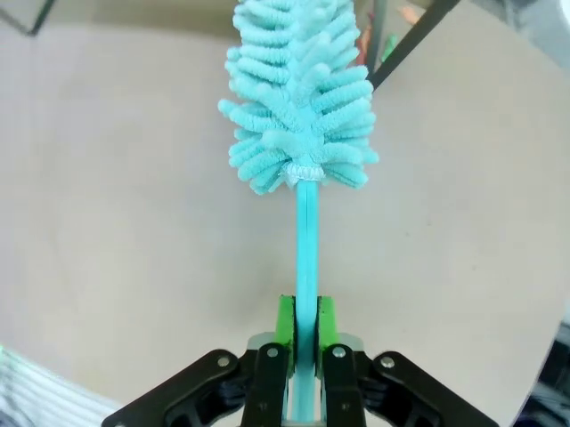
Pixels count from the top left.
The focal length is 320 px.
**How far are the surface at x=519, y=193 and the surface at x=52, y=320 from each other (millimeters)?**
559 mm

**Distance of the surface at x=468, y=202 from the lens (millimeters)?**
306 mm

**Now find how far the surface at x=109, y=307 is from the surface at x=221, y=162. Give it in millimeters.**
185 mm

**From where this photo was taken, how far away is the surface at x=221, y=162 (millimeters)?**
286 mm

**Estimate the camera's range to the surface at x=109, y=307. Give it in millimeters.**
284 mm

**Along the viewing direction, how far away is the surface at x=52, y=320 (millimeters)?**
279 mm

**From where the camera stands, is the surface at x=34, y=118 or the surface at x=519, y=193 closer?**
the surface at x=34, y=118

